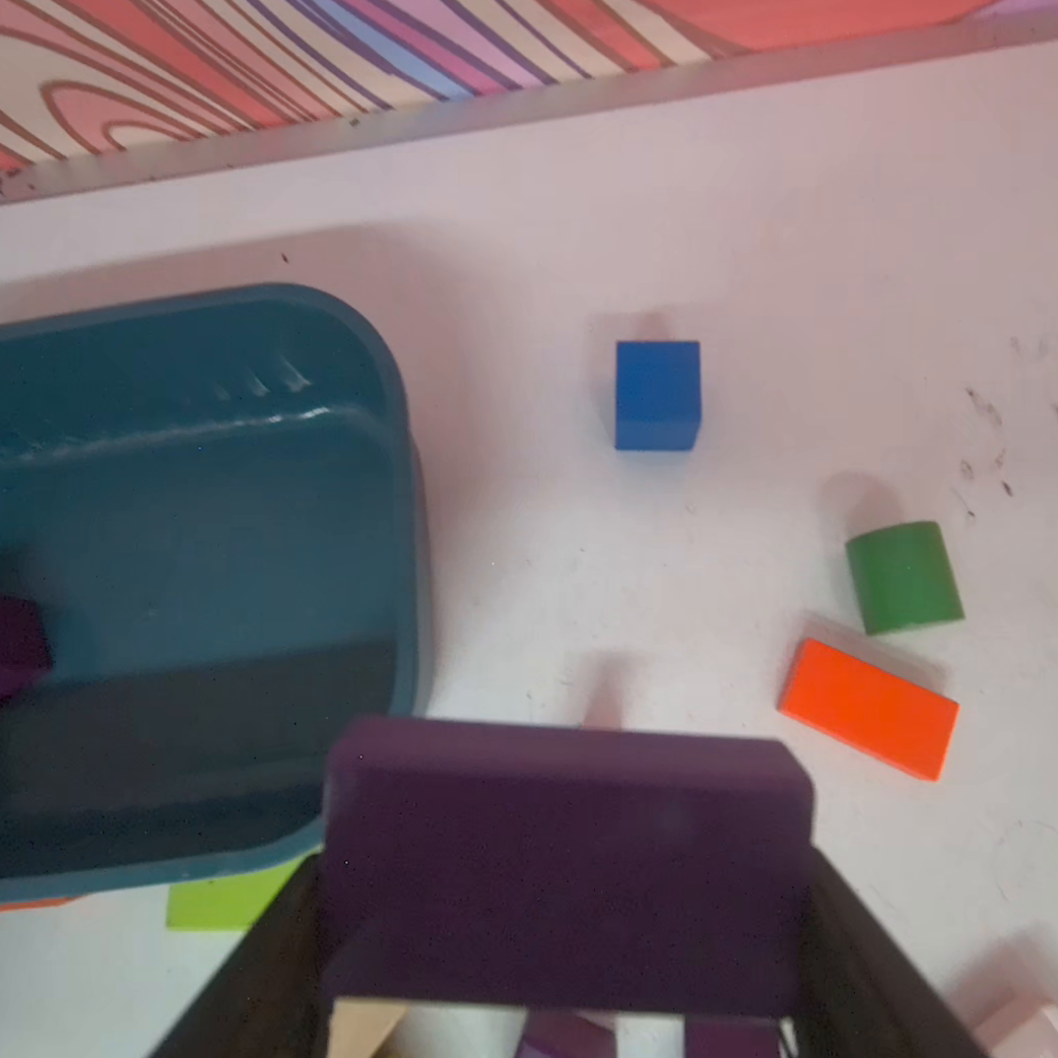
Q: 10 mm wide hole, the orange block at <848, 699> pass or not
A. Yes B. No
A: B
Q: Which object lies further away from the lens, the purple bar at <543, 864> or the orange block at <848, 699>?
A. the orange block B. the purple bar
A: A
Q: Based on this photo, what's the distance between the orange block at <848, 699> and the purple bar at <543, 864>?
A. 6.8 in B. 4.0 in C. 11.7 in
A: A
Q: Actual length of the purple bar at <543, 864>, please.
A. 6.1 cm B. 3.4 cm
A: A
